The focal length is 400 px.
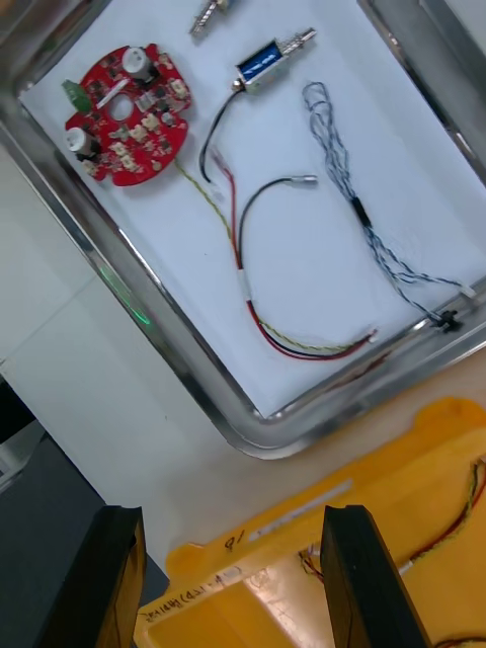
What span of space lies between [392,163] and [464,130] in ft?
0.143

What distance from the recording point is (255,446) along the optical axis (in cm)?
28.6

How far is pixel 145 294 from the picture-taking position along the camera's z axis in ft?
0.938

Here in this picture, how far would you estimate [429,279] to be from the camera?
267mm

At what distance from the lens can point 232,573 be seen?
26.7 cm

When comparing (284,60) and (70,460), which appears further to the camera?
(70,460)

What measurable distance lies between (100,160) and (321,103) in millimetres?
153

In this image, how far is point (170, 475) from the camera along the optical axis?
34.1 centimetres

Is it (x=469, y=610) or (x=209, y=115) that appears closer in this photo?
(x=209, y=115)

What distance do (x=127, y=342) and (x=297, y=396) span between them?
140 mm

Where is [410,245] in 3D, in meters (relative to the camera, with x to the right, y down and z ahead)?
(0.117, -0.052, 0.264)

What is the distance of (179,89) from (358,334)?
0.666 ft

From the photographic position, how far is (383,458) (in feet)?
0.894

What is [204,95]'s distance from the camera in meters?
0.266

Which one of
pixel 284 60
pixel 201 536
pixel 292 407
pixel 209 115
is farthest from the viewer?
pixel 201 536

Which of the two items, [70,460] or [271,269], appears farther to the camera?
[70,460]

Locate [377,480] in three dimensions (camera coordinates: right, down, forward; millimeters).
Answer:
(86, 95, 240)

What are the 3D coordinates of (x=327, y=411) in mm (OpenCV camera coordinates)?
(65, 61, 279)

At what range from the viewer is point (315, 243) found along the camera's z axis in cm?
27.5

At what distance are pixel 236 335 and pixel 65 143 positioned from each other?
0.618ft

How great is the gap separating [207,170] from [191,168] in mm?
11

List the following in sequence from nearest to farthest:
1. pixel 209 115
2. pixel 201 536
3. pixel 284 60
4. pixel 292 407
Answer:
pixel 284 60, pixel 209 115, pixel 292 407, pixel 201 536

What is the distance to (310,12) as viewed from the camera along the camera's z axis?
24.6 cm
